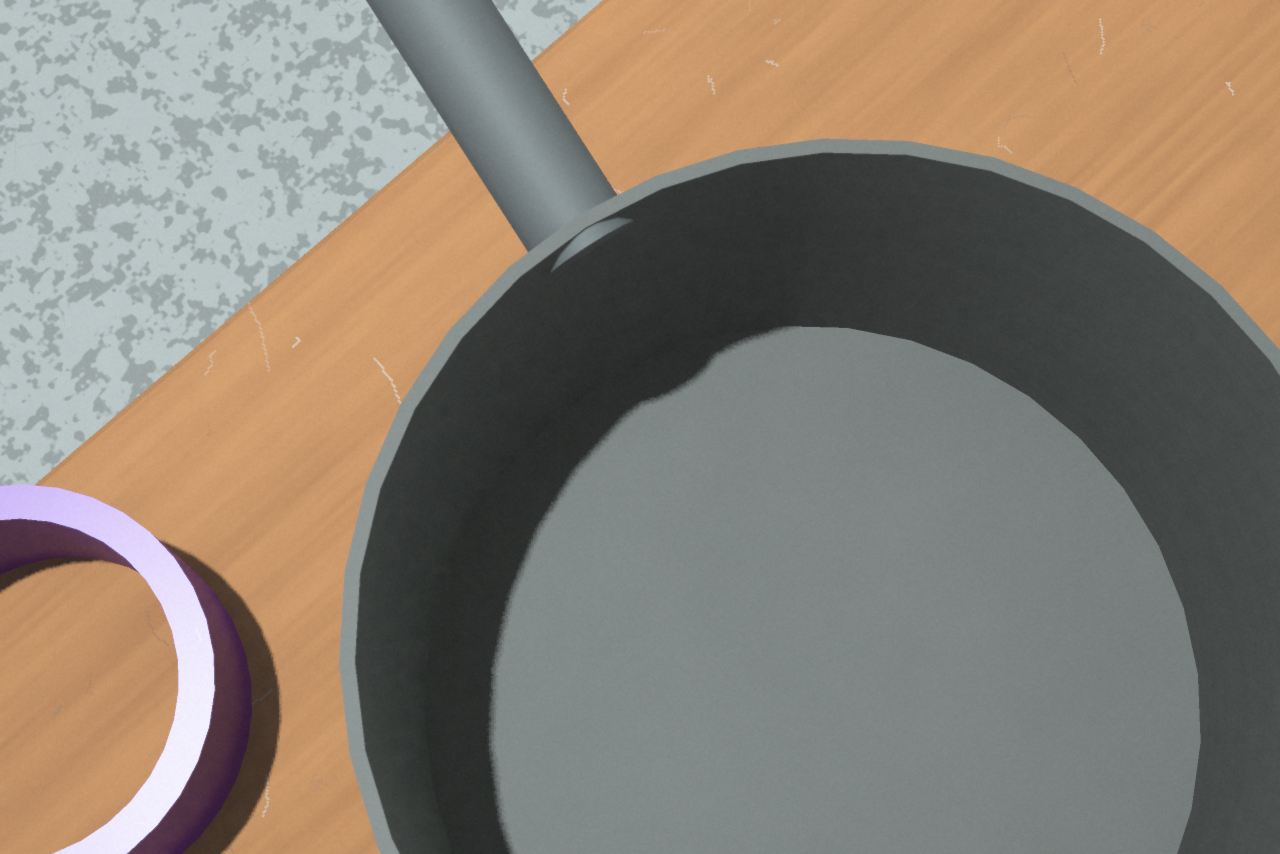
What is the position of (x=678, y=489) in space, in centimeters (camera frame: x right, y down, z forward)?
(1.0, 1.5, 51.1)

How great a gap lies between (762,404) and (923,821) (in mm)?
109

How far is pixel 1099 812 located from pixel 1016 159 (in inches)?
6.63

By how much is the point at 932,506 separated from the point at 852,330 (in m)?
0.049

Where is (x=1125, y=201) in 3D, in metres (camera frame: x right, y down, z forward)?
(0.126, -0.059, 0.535)

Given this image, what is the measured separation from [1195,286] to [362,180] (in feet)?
3.019

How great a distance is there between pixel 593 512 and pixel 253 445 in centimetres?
8.7

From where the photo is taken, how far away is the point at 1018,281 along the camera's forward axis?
461mm

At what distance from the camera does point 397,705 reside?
0.446 metres

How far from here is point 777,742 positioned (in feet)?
1.628

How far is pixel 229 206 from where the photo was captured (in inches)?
50.07

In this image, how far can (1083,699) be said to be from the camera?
0.500 metres

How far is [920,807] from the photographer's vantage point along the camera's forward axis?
1.617 ft

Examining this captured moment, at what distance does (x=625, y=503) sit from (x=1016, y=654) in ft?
0.336

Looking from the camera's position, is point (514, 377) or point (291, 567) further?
point (291, 567)

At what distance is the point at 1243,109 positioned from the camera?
1.777 ft

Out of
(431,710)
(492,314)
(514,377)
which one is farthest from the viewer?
(431,710)

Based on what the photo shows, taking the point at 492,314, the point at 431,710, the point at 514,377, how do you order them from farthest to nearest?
the point at 431,710, the point at 514,377, the point at 492,314

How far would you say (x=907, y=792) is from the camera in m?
0.494

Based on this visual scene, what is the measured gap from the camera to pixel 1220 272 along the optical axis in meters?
0.531

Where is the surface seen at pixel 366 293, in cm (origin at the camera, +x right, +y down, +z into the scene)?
(-7.0, -3.4, 52.7)

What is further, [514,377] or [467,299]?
[467,299]
